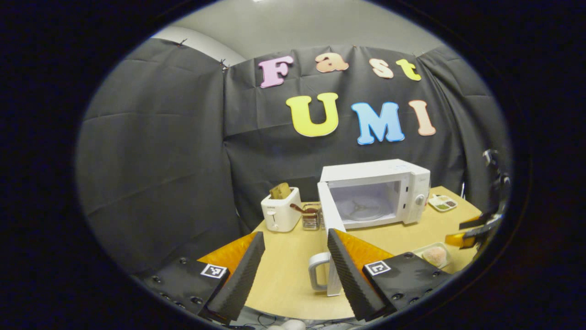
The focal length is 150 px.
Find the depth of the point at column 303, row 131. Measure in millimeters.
The camera is 923 millimeters from the point at column 303, row 131.

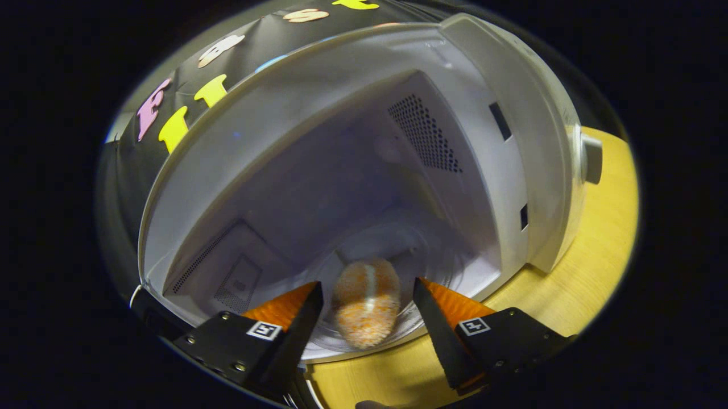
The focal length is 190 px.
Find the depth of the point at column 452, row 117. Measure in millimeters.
The camera is 67 millimeters from the point at column 452, row 117.

